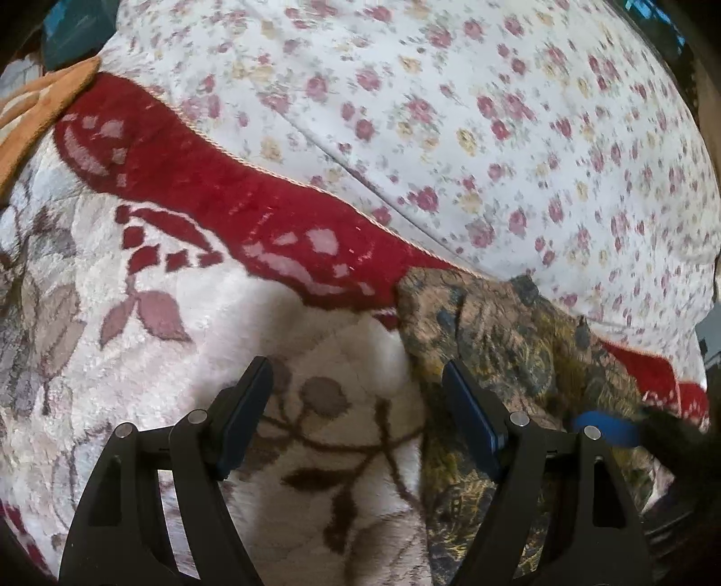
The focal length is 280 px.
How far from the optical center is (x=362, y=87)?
0.745ft

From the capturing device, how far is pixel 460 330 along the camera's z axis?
175 mm

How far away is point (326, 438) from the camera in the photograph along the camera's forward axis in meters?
0.14

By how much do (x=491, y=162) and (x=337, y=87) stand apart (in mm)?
179

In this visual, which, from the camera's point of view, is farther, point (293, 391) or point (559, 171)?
point (559, 171)

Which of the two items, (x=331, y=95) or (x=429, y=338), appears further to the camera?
(x=331, y=95)

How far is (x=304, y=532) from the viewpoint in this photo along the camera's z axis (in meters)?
0.10

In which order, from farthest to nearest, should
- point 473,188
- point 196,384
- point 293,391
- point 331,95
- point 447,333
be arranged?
1. point 473,188
2. point 331,95
3. point 447,333
4. point 293,391
5. point 196,384

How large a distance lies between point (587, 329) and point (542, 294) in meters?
0.10

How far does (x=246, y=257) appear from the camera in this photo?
205mm

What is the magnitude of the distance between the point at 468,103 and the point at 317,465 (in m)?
0.34

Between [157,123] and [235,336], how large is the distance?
24.4 cm

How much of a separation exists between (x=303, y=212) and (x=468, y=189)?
0.17m

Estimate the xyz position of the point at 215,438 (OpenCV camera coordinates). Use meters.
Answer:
(-0.041, 0.041, 0.065)

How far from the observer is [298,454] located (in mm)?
126

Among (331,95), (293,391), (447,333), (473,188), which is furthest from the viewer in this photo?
(473,188)

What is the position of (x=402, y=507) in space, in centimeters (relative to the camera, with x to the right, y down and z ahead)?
(2.5, 11.8, 12.0)

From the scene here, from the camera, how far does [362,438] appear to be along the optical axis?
0.464 feet

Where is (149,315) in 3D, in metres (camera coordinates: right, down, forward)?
(-0.141, 0.014, 0.151)

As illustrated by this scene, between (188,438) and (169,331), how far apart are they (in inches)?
4.53

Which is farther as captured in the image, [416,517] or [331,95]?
[331,95]

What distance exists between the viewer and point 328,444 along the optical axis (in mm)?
134

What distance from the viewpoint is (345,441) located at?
0.14 m
